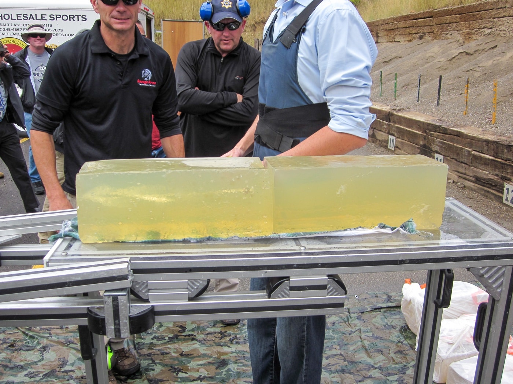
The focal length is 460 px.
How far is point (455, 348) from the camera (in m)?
2.31
